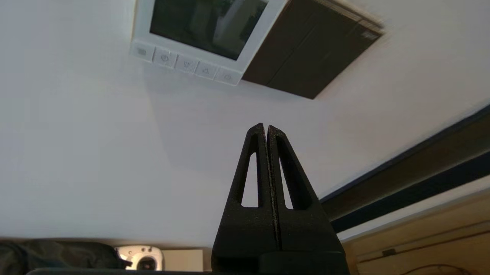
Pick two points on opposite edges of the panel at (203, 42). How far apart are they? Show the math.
Physical size ≈ 9.1 cm
Opposite edges: (132, 42), (262, 42)
Size in the image = 262 − 132 = 130 px
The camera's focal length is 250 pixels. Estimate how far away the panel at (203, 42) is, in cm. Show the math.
Distance = focal length × physical size ÷ size in the image = 250 × 9.1 ÷ 130 = 17.5 cm
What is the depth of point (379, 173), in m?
0.421
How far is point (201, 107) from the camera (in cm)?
25.7
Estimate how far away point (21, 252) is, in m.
0.513
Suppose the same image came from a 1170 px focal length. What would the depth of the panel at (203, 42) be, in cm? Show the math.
Distance = focal length × physical size ÷ size in the image = 1170 × 9.1 ÷ 130 = 81.9 cm
